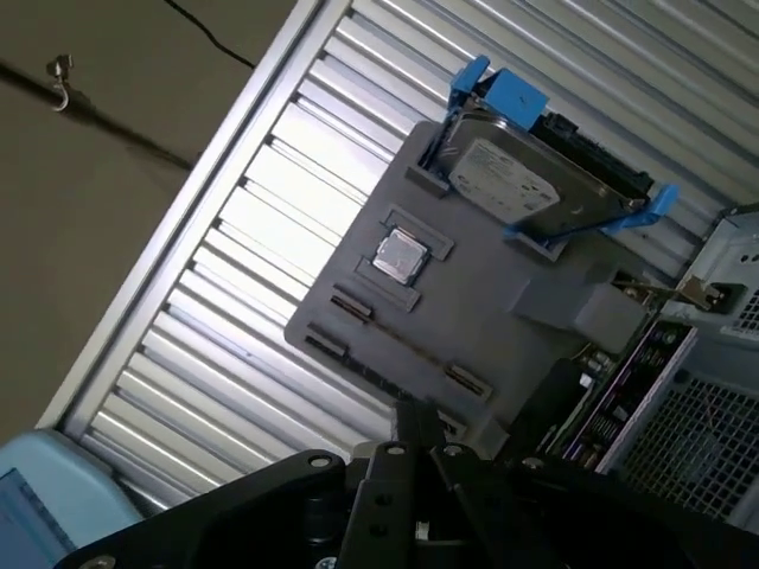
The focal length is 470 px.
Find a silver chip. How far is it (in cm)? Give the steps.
Pixel: (401, 255)
Edge pixels: (380, 243), (420, 269)
Span in the image = sqrt((420 - 380)^2 + (269 - 243)^2) = 48 px
Real span ≈ 3.6 cm
Depth = focal length * real span / span in the image = 470 * 3.6 / 48 = 35.2 cm
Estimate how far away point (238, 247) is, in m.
0.375
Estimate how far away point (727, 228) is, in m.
0.369
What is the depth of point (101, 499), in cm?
34.9
